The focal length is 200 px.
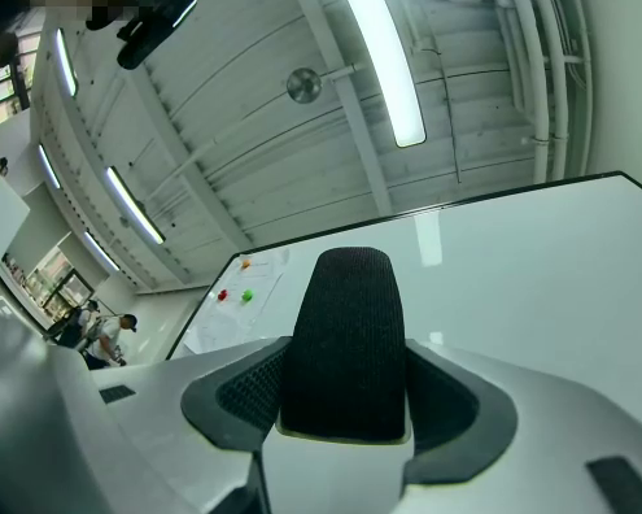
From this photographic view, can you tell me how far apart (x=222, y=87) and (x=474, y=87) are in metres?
1.950

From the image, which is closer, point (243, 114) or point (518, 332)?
point (518, 332)

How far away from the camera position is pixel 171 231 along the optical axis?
104.56 inches

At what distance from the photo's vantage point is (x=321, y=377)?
0.303ft

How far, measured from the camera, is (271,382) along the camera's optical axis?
8.9cm

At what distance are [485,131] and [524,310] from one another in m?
1.612

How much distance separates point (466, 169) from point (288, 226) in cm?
177.2

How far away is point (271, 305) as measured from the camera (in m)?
0.381

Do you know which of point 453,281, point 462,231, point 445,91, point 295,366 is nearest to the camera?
point 295,366

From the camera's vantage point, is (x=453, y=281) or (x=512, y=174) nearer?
(x=453, y=281)

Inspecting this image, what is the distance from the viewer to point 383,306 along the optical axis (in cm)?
10.3

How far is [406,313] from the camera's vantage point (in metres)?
0.245

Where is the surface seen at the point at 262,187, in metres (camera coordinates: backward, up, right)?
(-1.819, 0.662, -0.576)

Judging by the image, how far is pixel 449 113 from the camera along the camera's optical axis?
3.281 ft

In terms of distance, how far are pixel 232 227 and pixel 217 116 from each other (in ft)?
3.854

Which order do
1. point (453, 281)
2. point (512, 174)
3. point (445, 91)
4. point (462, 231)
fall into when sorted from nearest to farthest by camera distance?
point (453, 281), point (462, 231), point (445, 91), point (512, 174)

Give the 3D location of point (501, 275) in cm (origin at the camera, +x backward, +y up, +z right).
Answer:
(-20.5, -3.1, 24.6)

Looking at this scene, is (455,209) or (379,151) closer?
(455,209)

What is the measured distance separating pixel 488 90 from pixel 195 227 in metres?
3.351

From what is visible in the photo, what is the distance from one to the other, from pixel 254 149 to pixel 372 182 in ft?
3.529

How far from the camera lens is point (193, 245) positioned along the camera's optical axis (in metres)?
2.720

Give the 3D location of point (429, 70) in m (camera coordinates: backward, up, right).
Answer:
(-0.849, 1.237, 0.688)

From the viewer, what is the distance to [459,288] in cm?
22.8
